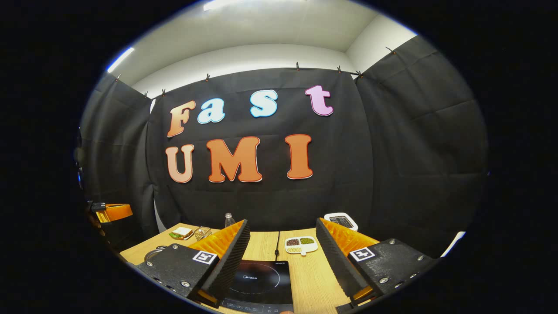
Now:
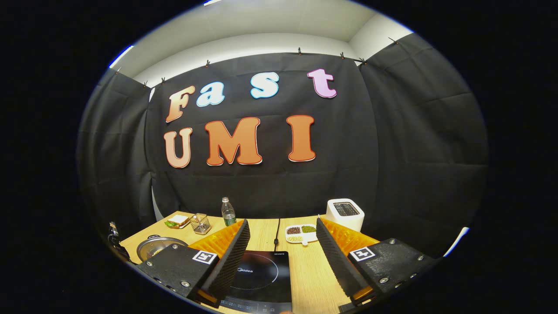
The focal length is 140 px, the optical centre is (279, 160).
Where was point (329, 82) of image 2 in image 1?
[326, 99]
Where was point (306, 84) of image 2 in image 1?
[304, 102]
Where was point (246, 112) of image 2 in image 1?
[247, 131]
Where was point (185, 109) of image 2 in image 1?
[186, 125]
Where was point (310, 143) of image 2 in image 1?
[307, 161]
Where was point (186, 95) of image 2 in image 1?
[187, 110]
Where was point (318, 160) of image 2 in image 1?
[315, 177]
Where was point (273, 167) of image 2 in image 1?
[272, 184]
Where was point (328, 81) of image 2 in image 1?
[325, 98]
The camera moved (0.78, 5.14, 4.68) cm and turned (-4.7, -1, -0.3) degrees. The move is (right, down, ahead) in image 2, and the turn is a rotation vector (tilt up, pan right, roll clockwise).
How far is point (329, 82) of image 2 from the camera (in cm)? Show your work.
In image 1: (326, 99)
Lens distortion: too large to triangulate
Depth by eye ≈ 77.7 cm
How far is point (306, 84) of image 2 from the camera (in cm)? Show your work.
In image 1: (304, 102)
Lens distortion: too large to triangulate
Depth by eye ≈ 77.8 cm
